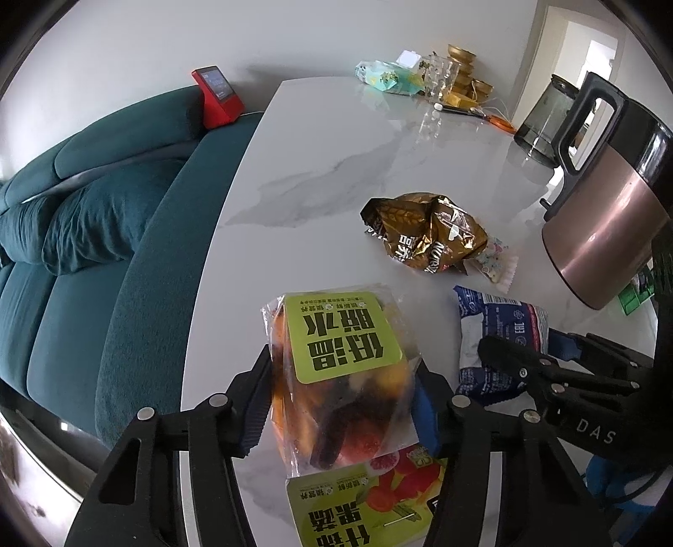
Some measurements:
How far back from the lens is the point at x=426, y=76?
48.5 centimeters
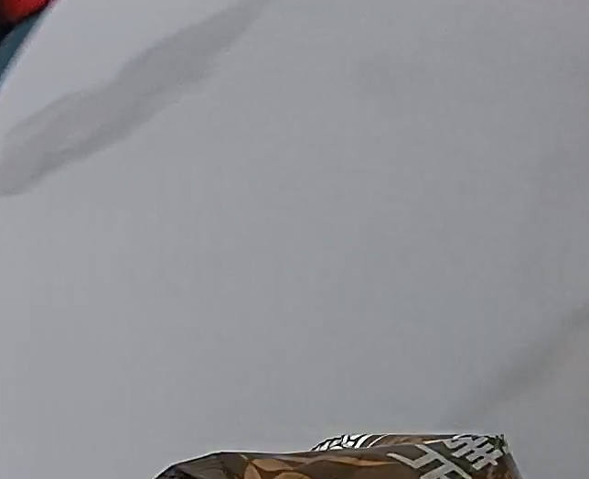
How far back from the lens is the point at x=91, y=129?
29.6 centimeters
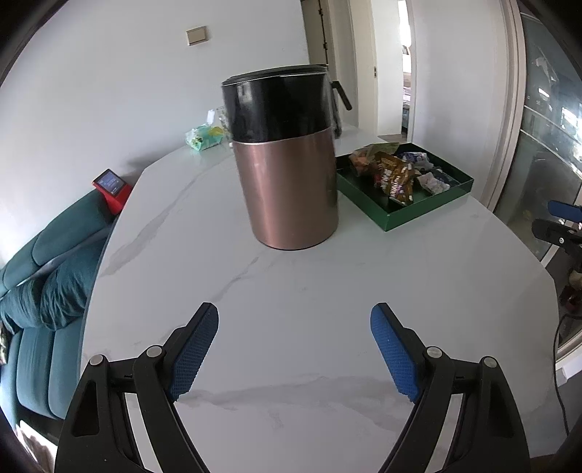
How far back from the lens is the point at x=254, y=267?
31.5 centimeters
